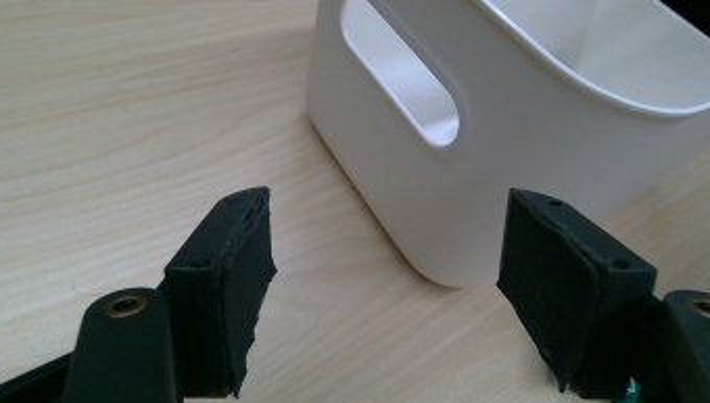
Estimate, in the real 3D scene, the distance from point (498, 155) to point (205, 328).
Approx. 12.3 cm
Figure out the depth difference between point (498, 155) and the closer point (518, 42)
Approx. 2.7 cm
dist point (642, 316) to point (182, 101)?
Approx. 27.4 cm
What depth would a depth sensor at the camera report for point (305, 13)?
Approx. 36.4 cm
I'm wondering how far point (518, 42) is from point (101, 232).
Approx. 20.6 cm
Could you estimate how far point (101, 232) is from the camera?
Approx. 22.3 cm
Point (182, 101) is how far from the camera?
Approx. 28.2 cm
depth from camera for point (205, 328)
Approx. 7.0 cm
